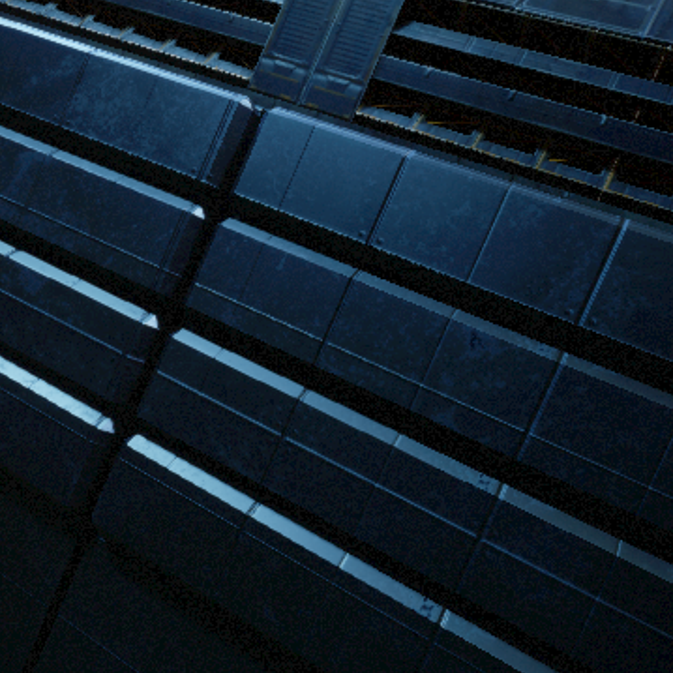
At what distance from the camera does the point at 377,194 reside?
4333mm

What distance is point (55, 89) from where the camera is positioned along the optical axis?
17.1ft

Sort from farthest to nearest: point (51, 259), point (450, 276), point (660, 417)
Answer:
1. point (51, 259)
2. point (450, 276)
3. point (660, 417)

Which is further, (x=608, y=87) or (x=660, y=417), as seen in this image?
(x=608, y=87)

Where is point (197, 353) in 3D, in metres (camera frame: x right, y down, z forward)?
(-1.07, 0.13, 4.58)

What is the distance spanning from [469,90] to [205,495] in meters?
3.69

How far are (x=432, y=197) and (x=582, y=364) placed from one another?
1501mm

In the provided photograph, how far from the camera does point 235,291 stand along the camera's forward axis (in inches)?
179

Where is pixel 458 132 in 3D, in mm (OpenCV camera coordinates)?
(973, -1642, 4892)

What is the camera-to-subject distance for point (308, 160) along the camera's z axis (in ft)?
14.8

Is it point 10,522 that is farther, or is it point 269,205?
point 10,522

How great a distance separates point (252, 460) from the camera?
14.3ft

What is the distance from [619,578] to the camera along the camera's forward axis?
3.66 m

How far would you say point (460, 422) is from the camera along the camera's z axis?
4006mm

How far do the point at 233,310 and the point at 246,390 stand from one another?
2.04 ft

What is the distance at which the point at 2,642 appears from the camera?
5021 millimetres

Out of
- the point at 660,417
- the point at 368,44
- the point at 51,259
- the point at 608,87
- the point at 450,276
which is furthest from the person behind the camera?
the point at 51,259

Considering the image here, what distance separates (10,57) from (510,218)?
4667mm

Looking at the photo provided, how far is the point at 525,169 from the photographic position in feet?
14.9

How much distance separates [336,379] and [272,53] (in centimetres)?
292

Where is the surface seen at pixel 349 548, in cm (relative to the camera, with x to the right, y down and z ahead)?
(9, 153, 431)

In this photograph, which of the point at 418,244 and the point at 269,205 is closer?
the point at 418,244

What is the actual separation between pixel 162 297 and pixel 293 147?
1560 millimetres
